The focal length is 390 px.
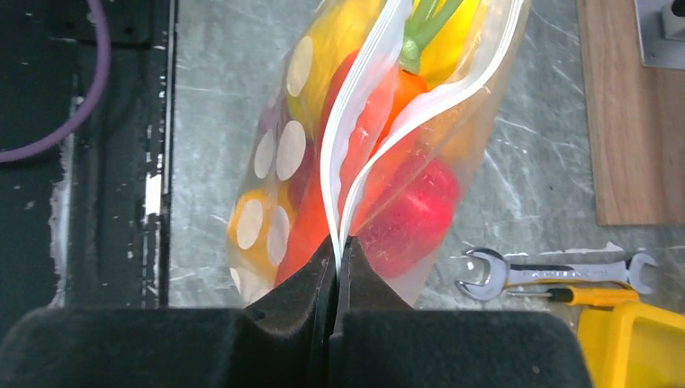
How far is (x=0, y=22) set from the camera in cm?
29.5

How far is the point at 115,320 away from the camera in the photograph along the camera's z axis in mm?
34

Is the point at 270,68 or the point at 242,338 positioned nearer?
the point at 242,338

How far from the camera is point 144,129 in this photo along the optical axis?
310 millimetres

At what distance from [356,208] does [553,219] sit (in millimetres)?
314

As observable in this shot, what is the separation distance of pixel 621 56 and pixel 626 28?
0.04 m

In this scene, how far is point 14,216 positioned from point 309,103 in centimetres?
24.6

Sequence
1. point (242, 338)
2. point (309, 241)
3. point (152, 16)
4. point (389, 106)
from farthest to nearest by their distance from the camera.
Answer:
point (152, 16) > point (309, 241) > point (389, 106) > point (242, 338)

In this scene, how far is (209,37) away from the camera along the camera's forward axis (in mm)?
331

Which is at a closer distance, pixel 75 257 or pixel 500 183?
pixel 75 257

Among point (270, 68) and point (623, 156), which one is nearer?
point (270, 68)

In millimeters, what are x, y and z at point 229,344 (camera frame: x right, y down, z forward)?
(-10, 13, 33)

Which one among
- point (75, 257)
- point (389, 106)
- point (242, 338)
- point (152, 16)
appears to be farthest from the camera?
point (152, 16)

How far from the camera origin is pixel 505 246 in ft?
1.19

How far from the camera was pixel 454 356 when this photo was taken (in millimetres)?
31

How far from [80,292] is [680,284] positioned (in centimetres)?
56.0

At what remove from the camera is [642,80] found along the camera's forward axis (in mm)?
404

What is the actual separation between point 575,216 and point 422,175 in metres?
0.30

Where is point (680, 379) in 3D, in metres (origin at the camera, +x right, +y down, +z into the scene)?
(0.342, 0.187, 0.377)

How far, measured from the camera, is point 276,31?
34.3cm

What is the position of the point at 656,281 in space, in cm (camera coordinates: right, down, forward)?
(32.8, 9.1, 39.1)

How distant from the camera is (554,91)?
0.40 meters

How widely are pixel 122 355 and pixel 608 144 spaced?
46.2cm
